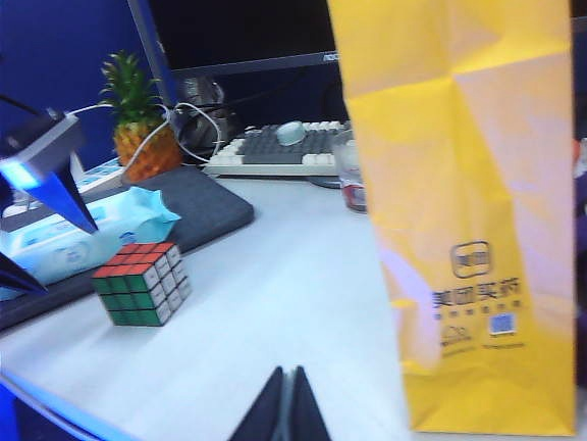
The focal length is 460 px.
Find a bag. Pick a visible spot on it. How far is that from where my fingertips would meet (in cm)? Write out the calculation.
Where the fingertips would meet: at (288, 375), depth ≈ 9.6 cm
Bag: at (469, 176), depth ≈ 21.7 cm
Ahead = object depth - fingertip depth = 21.7 - 9.6 = 12.1 cm
Right of the fingertips ≈ 7.3 cm
Down from the fingertips ≈ -4.6 cm
Distance = √(ahead² + right² + down²) = √(12.1² + 7.3² + (-4.6)²) = 14.9 cm
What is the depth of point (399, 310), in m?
0.25
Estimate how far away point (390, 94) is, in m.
0.21
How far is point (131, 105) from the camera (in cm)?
76.7
